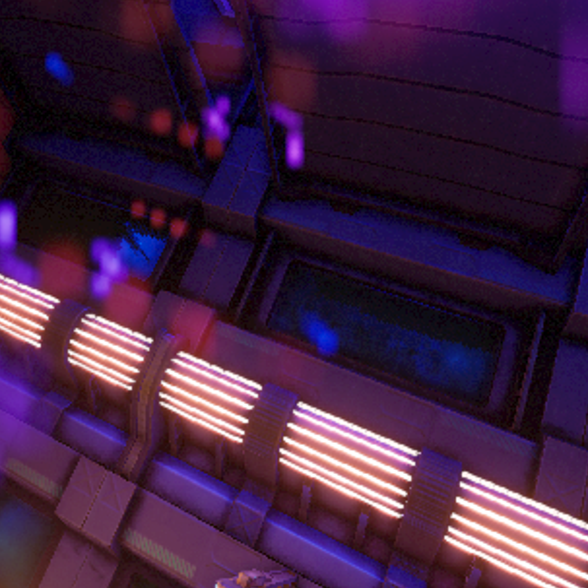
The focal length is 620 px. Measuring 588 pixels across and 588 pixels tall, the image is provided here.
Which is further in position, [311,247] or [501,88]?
[311,247]

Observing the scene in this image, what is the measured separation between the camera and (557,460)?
7846mm

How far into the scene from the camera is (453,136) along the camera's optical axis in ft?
24.4

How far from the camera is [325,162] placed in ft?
28.9

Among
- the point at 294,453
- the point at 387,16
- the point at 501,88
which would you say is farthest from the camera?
the point at 294,453

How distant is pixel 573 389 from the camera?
28.2ft

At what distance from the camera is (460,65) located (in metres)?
6.24

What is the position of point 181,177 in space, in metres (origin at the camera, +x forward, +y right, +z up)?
(9.77, -1.84, 1.89)

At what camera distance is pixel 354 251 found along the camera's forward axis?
30.1ft

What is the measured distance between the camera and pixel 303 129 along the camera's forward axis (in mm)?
8274

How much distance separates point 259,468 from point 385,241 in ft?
11.3

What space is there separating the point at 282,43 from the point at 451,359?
15.8 feet

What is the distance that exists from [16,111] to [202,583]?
7.78m

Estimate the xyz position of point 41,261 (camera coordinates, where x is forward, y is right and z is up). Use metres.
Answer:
(9.55, -4.09, 0.52)

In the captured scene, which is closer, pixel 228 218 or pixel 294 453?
pixel 294 453

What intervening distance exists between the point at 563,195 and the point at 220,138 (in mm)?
4567

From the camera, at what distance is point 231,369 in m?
8.66

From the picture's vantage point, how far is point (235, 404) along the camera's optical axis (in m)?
7.95

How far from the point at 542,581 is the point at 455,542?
0.80 meters

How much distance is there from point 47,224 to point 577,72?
843 cm

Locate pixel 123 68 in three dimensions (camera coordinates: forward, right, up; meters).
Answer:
(8.37, -2.47, 3.27)

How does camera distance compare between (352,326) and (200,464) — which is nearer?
(200,464)

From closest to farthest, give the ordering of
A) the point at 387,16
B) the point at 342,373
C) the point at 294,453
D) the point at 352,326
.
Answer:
the point at 387,16
the point at 294,453
the point at 342,373
the point at 352,326
